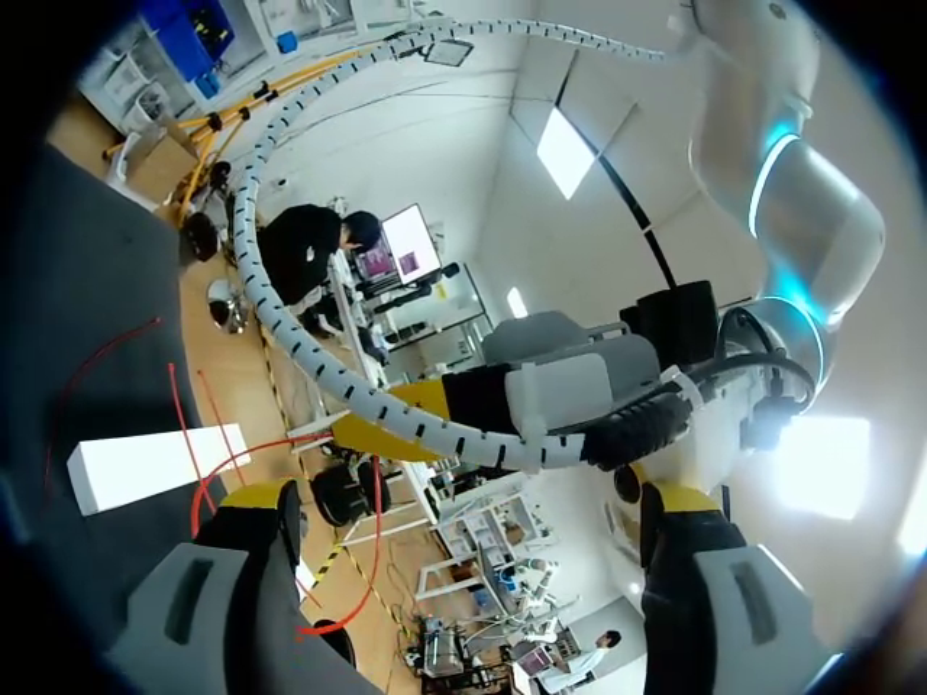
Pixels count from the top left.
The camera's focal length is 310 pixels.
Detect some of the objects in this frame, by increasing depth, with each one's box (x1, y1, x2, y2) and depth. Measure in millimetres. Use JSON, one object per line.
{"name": "white rectangular box", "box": [295, 557, 316, 604], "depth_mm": 313}
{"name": "white table", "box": [288, 261, 378, 453], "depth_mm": 1755}
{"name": "white table", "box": [340, 462, 439, 546], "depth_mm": 1802}
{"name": "white table", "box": [416, 547, 517, 617], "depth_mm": 2288}
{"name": "computer monitor", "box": [382, 204, 440, 285], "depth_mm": 2299}
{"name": "computer monitor", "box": [356, 237, 395, 281], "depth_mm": 2332}

